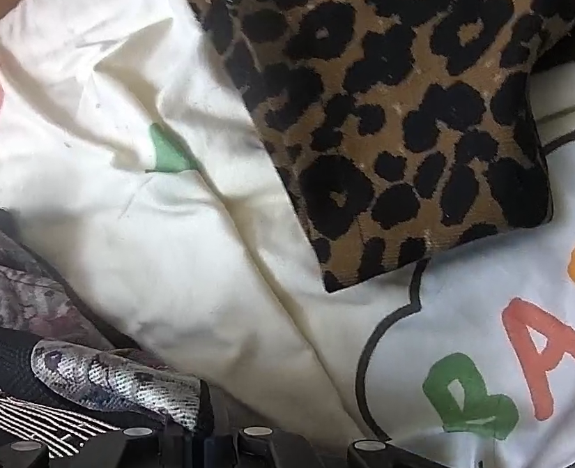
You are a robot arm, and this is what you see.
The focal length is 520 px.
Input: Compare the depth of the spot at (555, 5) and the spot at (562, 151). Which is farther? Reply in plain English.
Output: Given the spot at (555, 5) and the spot at (562, 151), the farther one from the lens is the spot at (562, 151).
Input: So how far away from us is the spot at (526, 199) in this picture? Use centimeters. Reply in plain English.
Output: The camera depth at the spot at (526, 199) is 16.9 cm.
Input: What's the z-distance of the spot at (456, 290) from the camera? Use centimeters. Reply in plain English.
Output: The camera sees the spot at (456, 290) at a depth of 19.3 cm.
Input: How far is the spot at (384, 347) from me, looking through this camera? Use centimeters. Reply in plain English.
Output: Measured from the camera, the spot at (384, 347) is 19.9 cm away.
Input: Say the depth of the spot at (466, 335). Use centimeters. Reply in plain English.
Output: The spot at (466, 335) sits 18.8 cm from the camera.
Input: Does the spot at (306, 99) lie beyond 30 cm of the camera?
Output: Nope.
